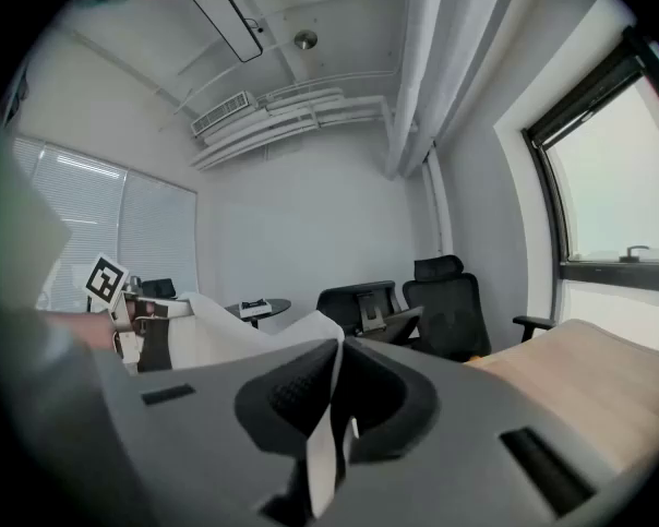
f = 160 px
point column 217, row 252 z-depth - 235.7 centimeters
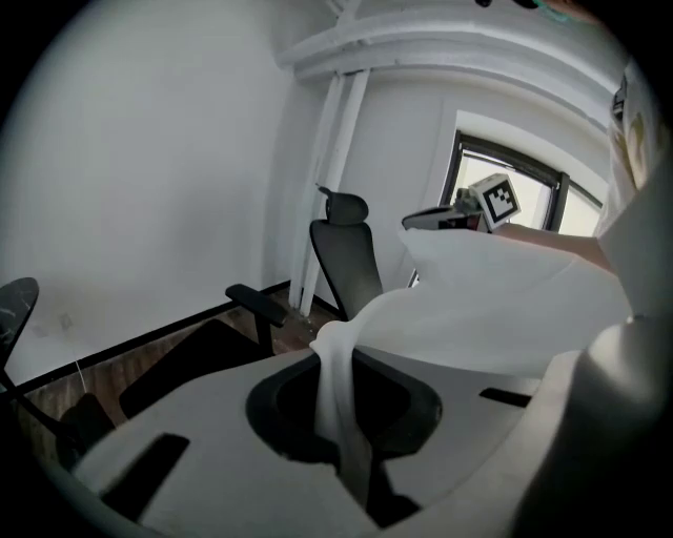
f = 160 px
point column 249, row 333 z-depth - 126.7 centimeters
